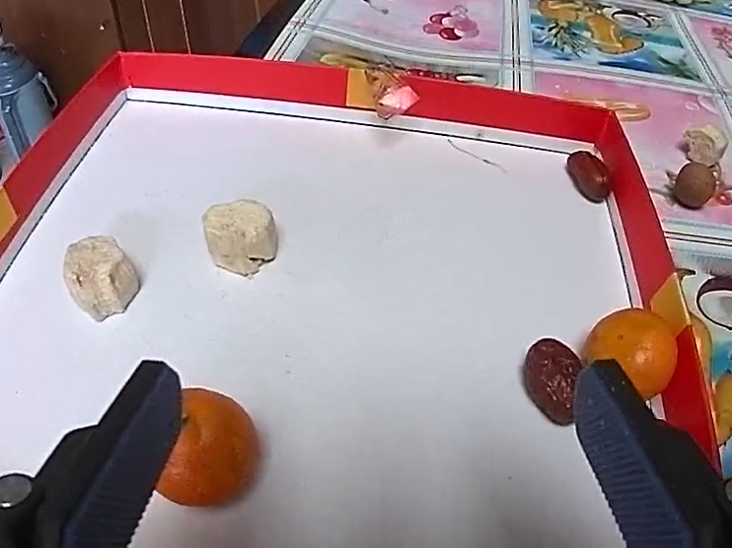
Question: If you kept only the pixel columns with index below width / 2, would the pale chunk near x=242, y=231 still be visible?
Answer: yes

Question: Would nudging the camera leftward bring the pale chunk closer to the middle of the view?
Answer: yes

